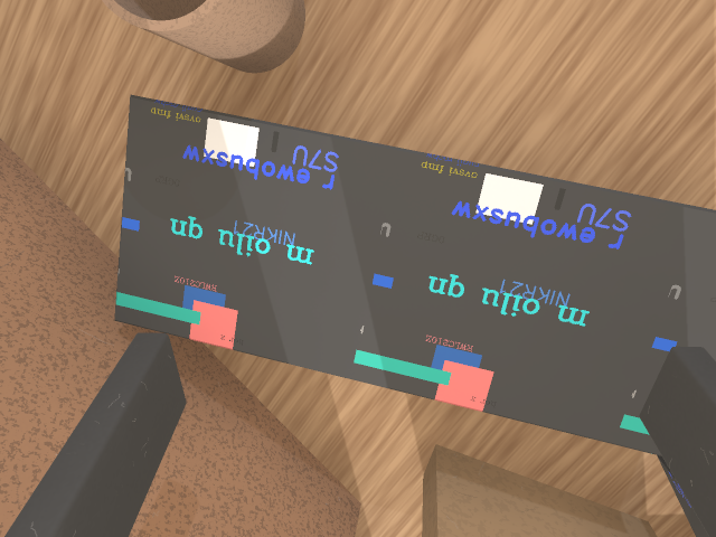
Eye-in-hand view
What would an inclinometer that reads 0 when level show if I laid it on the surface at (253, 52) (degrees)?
89°
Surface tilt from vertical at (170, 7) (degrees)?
1°
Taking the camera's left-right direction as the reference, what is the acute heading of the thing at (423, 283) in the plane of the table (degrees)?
11°
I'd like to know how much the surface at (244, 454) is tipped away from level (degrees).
90°
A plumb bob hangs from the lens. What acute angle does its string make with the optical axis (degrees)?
15°
